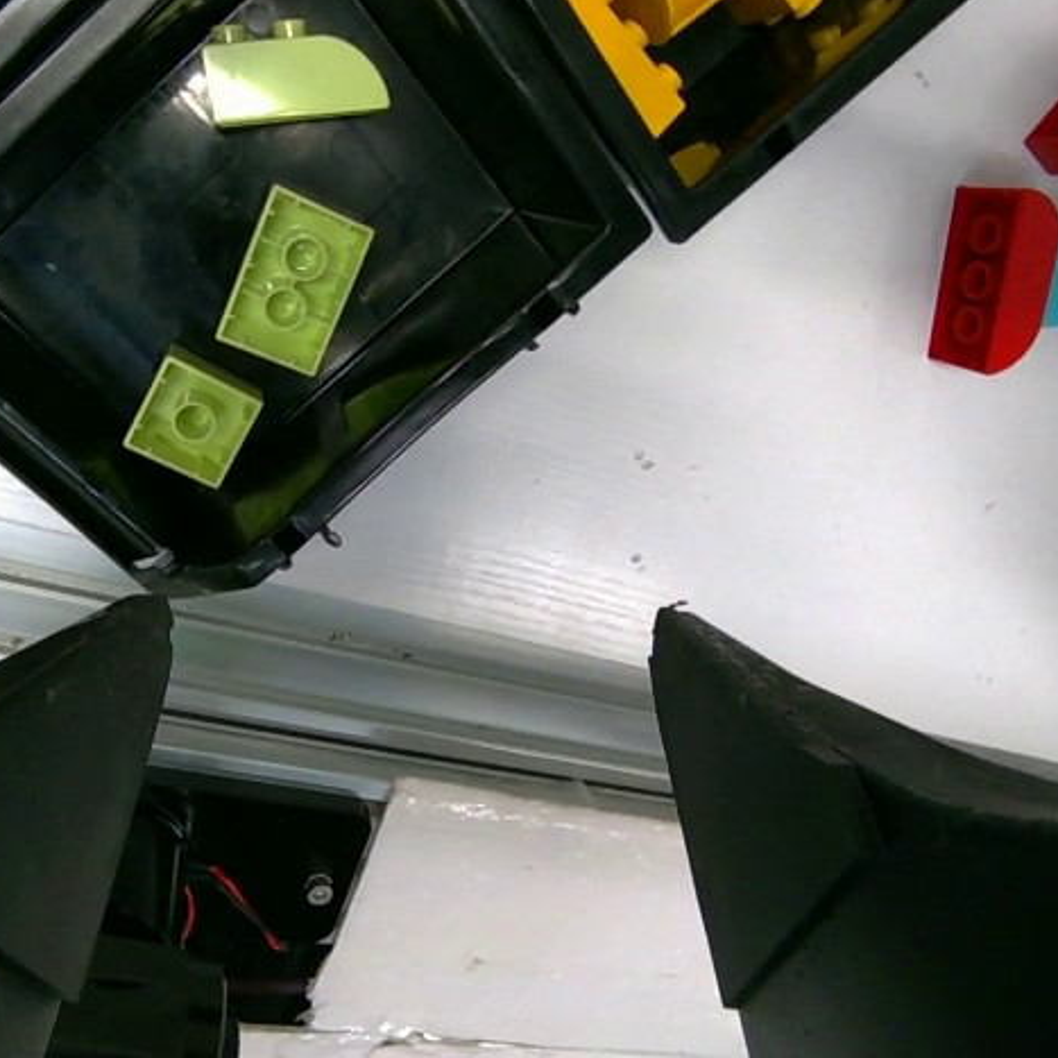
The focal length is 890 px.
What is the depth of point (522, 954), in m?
0.41
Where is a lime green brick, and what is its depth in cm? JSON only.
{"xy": [309, 252], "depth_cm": 26.2}
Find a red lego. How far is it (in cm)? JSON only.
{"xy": [1002, 248], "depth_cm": 30.6}
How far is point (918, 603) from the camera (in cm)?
39.0
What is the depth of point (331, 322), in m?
0.27
